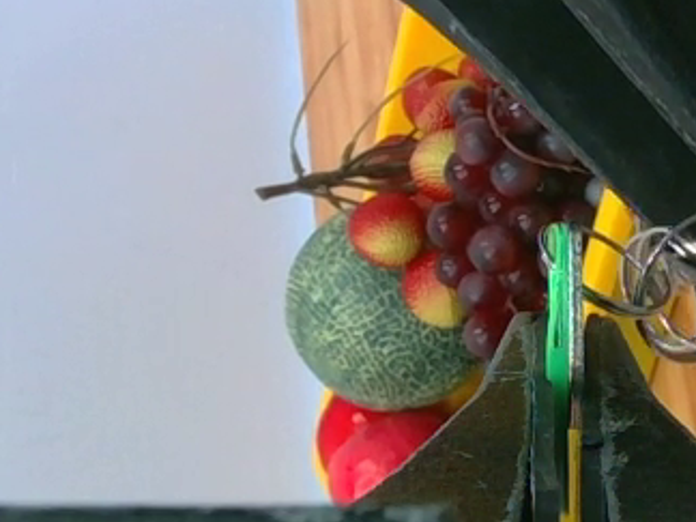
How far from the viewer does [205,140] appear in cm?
88.0

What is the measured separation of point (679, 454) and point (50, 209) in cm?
77.2

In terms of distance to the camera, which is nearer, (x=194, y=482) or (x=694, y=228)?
(x=694, y=228)

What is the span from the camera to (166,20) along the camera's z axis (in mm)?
909

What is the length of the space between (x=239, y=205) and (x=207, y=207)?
0.090 ft

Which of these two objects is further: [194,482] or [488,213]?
[194,482]

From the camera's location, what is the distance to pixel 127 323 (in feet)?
2.630

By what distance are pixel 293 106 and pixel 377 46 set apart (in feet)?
0.617

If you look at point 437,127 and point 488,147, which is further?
point 437,127

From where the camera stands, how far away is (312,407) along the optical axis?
2.707ft

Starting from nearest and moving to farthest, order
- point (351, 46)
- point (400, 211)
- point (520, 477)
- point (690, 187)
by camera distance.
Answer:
point (520, 477), point (690, 187), point (400, 211), point (351, 46)

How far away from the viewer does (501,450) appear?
0.091 m

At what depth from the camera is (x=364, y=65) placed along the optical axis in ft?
2.543

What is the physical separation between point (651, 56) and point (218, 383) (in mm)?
719

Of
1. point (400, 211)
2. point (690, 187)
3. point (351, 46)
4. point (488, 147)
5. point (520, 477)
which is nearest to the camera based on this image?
point (520, 477)

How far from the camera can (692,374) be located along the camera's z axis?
1.304 ft

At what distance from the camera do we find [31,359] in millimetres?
769

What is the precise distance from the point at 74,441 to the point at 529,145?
496mm

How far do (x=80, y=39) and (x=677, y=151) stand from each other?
791 millimetres

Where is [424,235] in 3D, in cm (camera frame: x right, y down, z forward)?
(3.8, -1.2, 45.2)

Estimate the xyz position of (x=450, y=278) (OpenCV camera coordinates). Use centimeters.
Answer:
(4.7, 0.8, 42.6)

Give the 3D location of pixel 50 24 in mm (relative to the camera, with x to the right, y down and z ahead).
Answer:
(-246, -204, 869)

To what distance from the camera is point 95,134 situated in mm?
848
